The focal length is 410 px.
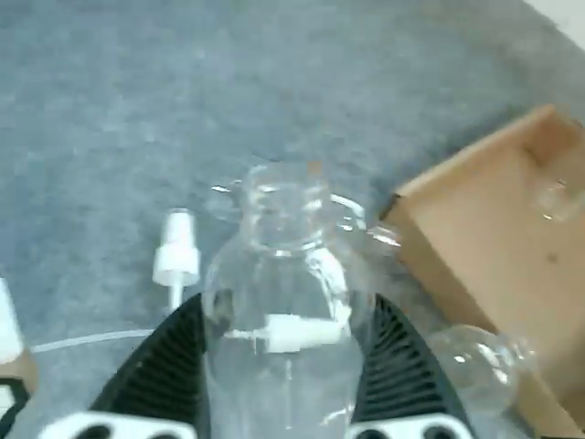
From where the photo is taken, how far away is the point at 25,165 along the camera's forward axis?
251mm

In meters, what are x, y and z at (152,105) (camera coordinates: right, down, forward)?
(-0.104, -0.079, 0.285)

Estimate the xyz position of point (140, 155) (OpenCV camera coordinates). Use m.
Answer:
(-0.105, -0.042, 0.266)

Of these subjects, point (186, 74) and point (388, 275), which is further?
point (186, 74)

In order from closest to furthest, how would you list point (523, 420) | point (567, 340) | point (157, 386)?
point (157, 386) → point (523, 420) → point (567, 340)

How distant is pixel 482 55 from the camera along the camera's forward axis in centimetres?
36.3

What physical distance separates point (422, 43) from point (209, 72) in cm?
18.5

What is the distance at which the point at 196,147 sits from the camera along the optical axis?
27.5cm

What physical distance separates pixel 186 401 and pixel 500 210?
0.266 m

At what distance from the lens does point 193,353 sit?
0.095 m

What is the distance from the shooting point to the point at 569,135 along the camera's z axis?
11.21 inches

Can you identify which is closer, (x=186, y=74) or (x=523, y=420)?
(x=523, y=420)

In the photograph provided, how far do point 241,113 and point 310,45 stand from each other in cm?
9.2

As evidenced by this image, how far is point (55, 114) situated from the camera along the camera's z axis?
0.270 m

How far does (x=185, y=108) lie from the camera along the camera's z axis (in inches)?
11.34

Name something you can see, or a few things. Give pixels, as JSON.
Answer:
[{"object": "clear colourless plastic bottle", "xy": [282, 264]}]

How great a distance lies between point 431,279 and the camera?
0.236 metres

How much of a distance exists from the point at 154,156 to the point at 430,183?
0.175 metres
